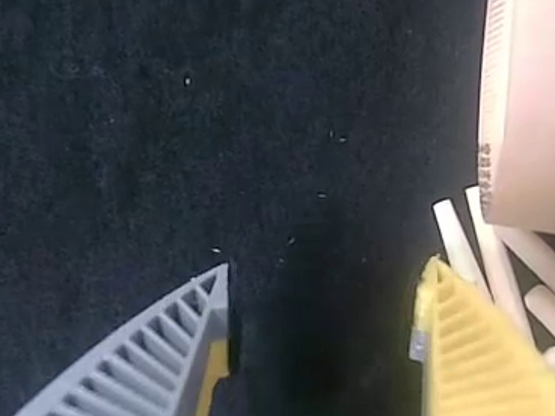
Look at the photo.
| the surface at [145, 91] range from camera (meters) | 0.159 |
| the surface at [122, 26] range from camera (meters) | 0.163 |
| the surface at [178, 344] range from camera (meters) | 0.106 |
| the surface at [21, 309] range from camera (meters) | 0.156 |
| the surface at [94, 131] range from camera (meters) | 0.160 |
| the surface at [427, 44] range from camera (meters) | 0.150 |
